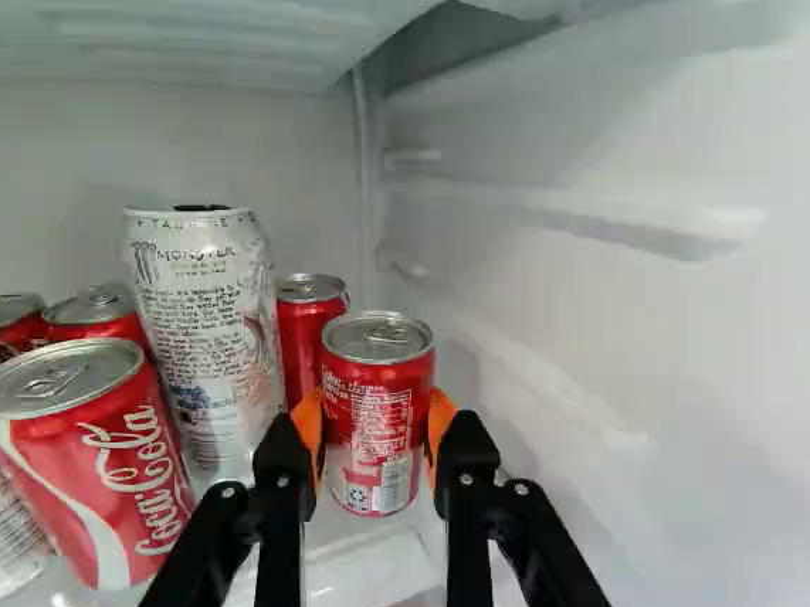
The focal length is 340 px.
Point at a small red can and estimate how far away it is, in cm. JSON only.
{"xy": [376, 400], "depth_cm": 14.8}
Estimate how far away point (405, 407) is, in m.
0.153
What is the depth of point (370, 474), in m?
0.168
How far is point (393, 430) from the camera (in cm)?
15.7
